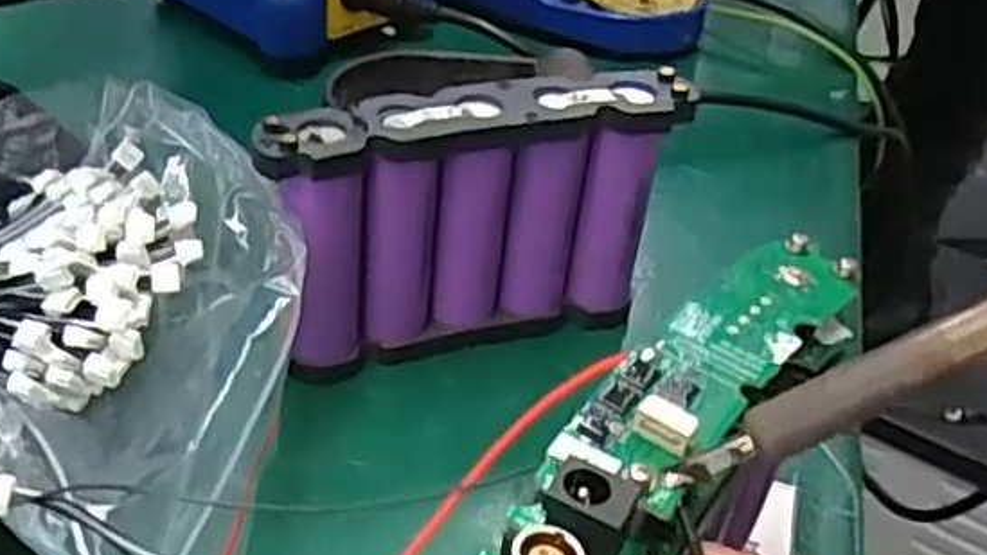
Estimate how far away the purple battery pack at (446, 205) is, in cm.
28.6
